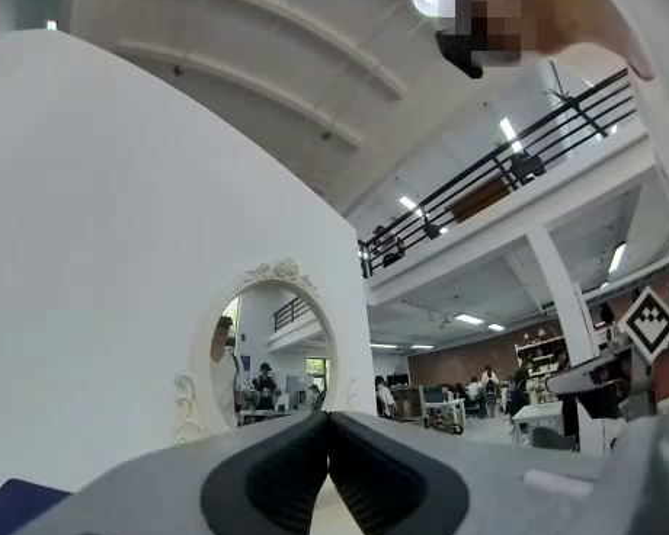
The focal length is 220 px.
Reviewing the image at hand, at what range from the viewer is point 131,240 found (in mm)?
538

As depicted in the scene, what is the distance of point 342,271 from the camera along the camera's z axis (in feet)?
3.513

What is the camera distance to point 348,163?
510.5 centimetres

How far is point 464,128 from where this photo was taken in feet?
12.203

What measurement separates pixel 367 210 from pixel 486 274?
3.258m

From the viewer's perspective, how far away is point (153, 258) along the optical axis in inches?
22.13

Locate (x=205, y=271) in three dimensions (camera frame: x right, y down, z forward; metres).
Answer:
(-0.415, 0.002, 0.651)

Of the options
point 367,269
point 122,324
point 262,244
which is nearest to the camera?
point 122,324

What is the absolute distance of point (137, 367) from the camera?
0.413 m

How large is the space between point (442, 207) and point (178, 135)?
3.556 m

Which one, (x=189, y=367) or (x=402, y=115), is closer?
(x=189, y=367)

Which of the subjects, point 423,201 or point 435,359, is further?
point 435,359

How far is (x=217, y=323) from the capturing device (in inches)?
23.32

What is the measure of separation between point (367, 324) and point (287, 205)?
0.690 m

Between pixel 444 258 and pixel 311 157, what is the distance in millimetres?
3770

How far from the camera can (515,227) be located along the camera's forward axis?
79.44 inches

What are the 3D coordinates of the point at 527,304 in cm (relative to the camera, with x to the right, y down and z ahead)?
(491.6, 75.4, 455.0)
